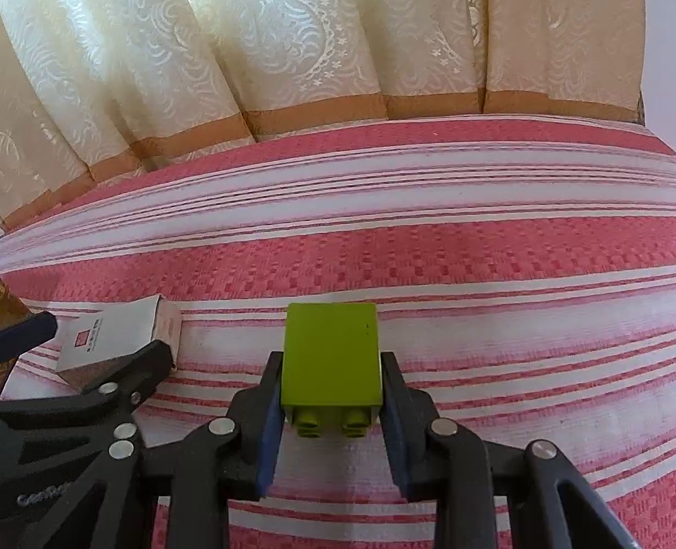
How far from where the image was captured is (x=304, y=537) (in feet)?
0.32

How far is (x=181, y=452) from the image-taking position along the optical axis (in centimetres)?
6.4

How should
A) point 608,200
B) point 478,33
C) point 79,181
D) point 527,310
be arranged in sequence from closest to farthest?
point 527,310 < point 608,200 < point 478,33 < point 79,181

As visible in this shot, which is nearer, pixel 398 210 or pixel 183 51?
pixel 398 210

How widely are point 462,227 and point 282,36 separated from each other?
0.25 meters

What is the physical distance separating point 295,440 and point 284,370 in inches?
1.77

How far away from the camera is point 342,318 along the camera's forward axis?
0.11 m

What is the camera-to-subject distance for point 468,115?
1.054ft

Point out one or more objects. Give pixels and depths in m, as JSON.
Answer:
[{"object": "red-and-white striped cloth worktop", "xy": [491, 248], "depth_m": 0.183}, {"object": "lime-green plastic building block", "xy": [333, 355], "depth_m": 0.105}]

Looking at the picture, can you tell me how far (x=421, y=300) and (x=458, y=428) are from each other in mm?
94

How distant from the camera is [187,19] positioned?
237 mm

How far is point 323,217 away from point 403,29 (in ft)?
0.71

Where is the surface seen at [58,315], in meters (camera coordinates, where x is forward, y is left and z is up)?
(0.211, 0.233, -0.034)

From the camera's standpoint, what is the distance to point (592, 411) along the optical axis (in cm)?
10.6

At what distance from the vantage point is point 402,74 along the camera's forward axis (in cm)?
30.0

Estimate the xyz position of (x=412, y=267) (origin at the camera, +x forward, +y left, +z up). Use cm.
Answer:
(18.2, -4.0, 0.4)

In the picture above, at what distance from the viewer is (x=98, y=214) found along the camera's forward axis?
32.5 cm

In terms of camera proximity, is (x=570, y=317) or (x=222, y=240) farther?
(x=222, y=240)
